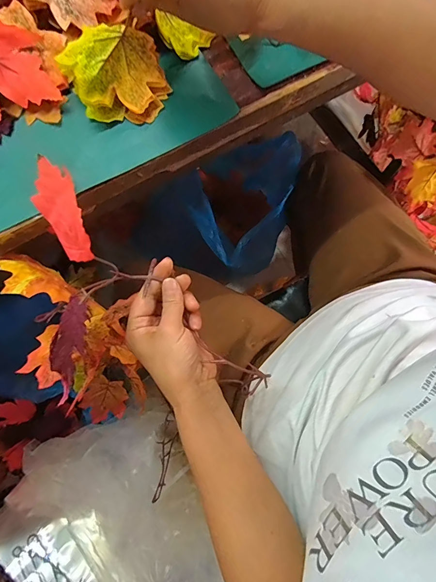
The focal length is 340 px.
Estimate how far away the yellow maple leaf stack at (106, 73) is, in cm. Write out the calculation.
Endpoints: (61, 70), (163, 71)
True span ≈ 9.9 cm
Apparent span = sqrt((163 - 61)^2 + (71 - 70)^2) = 102 px
Distance from the camera = focal length * true span / apparent span = 340 * 9.9 / 102 = 33.0 cm
